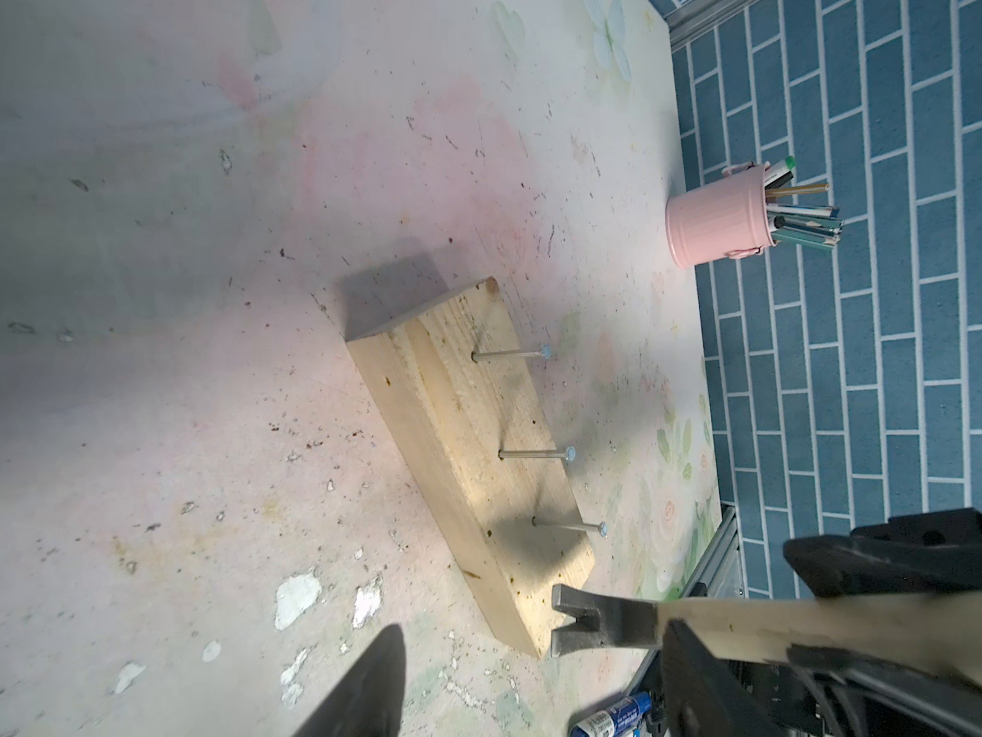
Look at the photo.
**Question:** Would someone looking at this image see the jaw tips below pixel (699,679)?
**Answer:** No

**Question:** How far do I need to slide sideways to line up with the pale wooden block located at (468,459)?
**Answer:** Left by 33 millimetres

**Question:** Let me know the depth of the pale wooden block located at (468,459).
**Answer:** 210 millimetres

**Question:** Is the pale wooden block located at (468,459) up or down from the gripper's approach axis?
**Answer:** Down

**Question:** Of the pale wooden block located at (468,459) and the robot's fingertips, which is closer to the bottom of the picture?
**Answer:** The robot's fingertips

